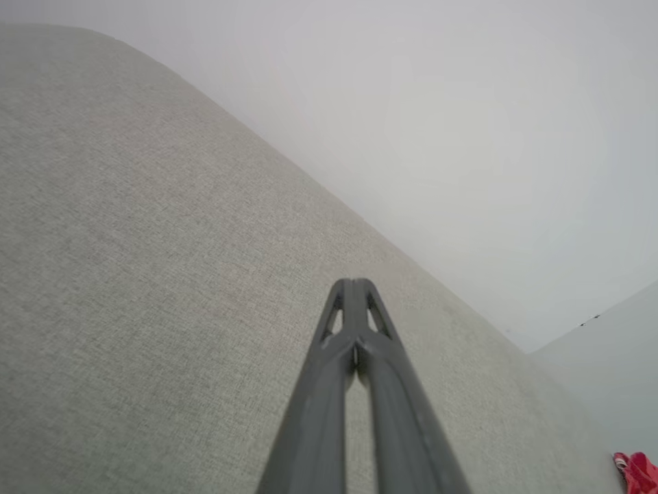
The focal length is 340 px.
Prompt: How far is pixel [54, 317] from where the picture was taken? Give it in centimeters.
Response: approximately 17.3 centimeters

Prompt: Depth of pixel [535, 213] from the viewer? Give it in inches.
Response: approximately 24.2 inches

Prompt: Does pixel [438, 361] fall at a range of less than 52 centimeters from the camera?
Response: yes

